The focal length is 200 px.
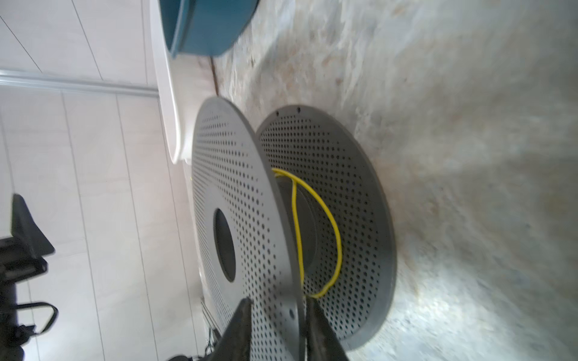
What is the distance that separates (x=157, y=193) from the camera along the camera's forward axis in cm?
72.7

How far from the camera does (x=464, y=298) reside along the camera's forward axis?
3.40 inches

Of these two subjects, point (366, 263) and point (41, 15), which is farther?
point (41, 15)

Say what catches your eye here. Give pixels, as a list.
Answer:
- spool (219, 174)
- cable (339, 250)

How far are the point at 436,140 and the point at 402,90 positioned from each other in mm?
27

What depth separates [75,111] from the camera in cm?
63.3

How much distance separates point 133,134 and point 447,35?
85.5 centimetres

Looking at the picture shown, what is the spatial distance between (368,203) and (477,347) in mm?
70

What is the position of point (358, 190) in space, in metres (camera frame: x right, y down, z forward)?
(0.046, -0.002, 0.117)

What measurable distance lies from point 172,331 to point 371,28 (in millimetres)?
912

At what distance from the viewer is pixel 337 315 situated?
0.461 ft

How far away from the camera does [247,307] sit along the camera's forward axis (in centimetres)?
8.4

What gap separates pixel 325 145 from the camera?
13.4 centimetres

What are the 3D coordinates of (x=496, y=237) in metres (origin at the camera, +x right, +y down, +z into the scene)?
(0.082, 0.015, 0.076)

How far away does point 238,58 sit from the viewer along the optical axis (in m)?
0.236

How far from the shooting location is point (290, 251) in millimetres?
74

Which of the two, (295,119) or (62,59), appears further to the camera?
(62,59)
